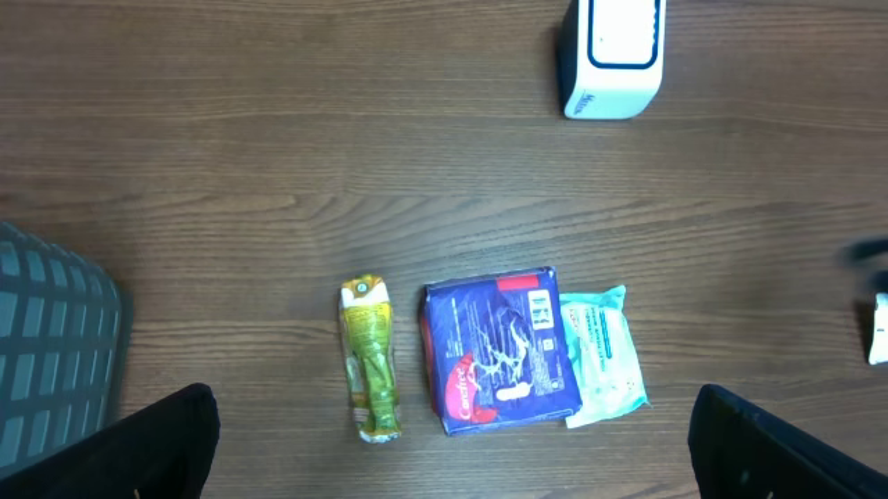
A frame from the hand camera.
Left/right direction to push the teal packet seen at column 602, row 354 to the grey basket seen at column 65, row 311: left.
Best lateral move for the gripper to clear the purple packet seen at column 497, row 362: left.
